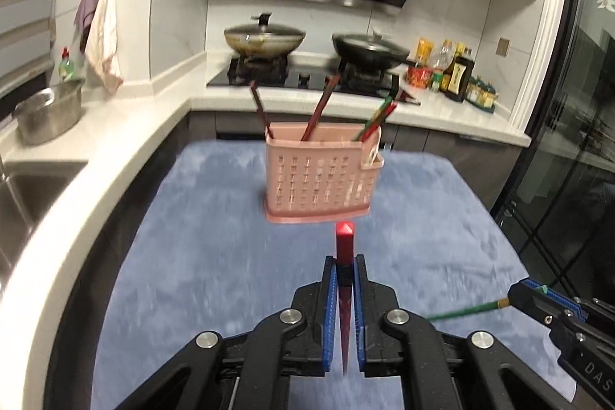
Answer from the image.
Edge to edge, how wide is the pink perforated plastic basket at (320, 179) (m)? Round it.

0.18

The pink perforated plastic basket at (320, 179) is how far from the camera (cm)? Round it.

41

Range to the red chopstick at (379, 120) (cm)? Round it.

37

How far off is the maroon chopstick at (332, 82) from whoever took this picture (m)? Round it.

0.39

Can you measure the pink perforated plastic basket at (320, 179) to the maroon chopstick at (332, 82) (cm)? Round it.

15

